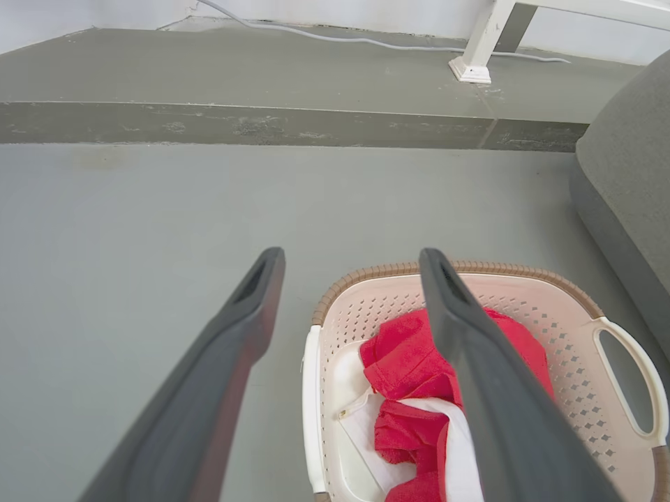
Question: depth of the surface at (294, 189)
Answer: 54.8 centimeters or so.

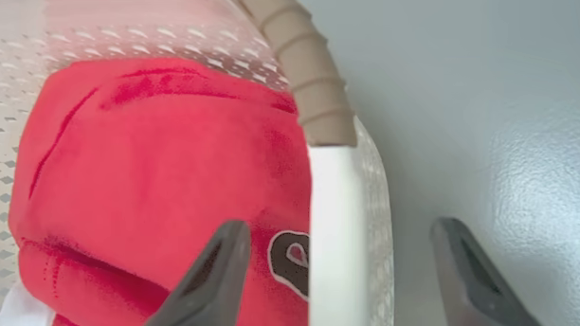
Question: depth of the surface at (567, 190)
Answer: 17.4 centimeters or so.

